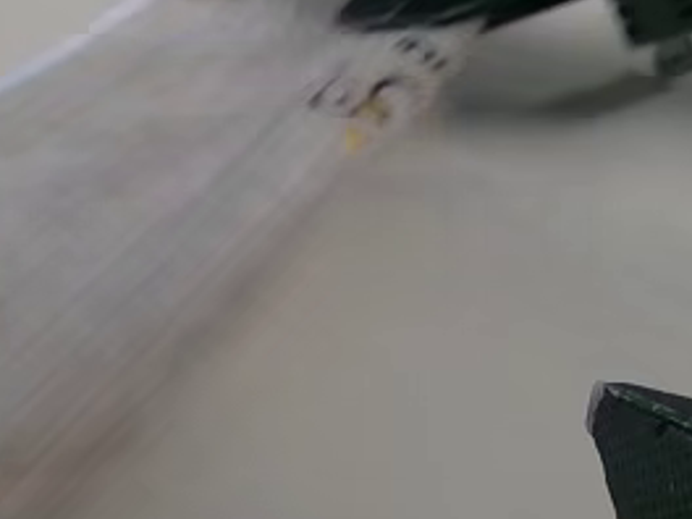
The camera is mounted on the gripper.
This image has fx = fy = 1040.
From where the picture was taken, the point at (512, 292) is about 23.3 cm away.
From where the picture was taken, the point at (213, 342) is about 20.5 cm away.
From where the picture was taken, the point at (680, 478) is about 9.0 cm away.
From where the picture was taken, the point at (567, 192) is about 26.4 cm away.
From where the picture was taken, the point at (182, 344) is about 20.3 cm away.
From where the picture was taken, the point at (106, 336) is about 20.1 cm away.
